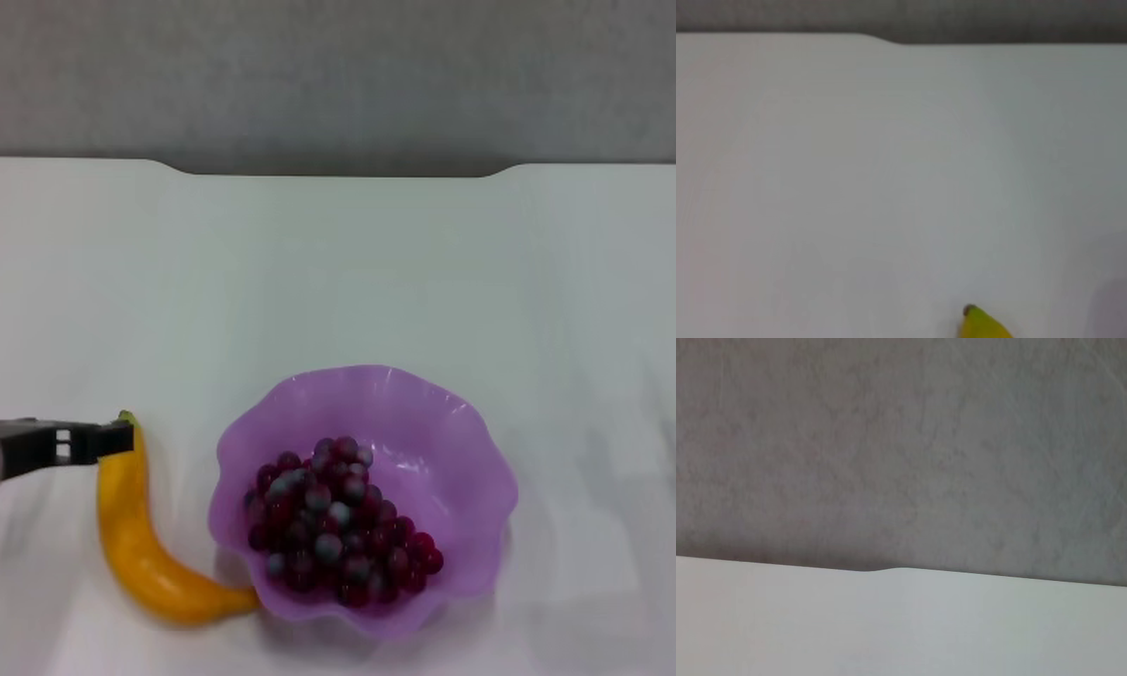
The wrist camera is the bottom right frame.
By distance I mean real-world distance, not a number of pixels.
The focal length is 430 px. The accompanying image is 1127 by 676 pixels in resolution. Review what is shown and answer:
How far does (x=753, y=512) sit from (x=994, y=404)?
1.112ft

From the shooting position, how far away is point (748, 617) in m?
0.429

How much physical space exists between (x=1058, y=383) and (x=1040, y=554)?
20.2cm

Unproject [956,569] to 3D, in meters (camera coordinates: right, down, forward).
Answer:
(0.065, 0.080, 0.552)

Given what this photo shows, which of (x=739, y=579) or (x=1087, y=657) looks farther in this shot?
(x=739, y=579)

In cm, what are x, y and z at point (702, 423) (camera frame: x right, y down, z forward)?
(-26.1, -10.8, 55.3)

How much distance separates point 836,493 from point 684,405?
0.225m

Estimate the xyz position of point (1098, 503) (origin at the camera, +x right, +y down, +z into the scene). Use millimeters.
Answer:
(222, -5, 498)

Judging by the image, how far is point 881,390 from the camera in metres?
0.500

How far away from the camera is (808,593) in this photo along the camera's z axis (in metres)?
0.483

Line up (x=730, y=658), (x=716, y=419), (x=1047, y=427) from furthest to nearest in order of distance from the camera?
(x=716, y=419), (x=1047, y=427), (x=730, y=658)

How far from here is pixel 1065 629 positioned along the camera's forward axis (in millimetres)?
430

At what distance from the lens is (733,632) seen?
0.400 meters

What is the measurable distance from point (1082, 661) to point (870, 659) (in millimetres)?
186

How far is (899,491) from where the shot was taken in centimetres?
53.0

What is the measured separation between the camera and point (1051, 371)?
46.7cm

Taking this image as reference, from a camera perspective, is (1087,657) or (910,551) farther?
(910,551)

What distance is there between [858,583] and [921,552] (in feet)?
0.307

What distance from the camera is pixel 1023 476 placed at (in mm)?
502

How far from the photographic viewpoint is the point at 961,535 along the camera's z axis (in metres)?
0.534

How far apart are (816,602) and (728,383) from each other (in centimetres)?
29.4

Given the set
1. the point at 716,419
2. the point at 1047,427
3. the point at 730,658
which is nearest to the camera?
the point at 730,658

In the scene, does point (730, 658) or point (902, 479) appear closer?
point (730, 658)
